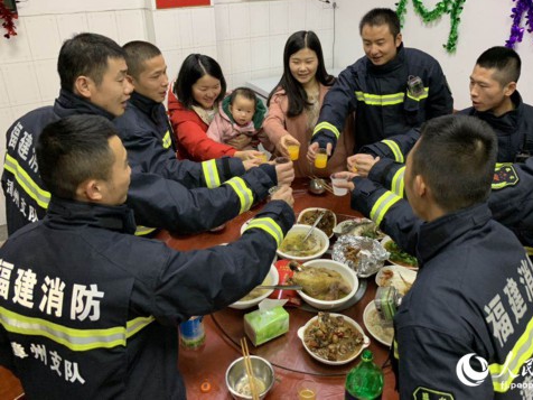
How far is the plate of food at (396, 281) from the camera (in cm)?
214.6
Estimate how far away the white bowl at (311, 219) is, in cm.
270.8
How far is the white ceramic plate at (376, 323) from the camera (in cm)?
190.3
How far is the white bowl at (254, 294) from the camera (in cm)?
197.4
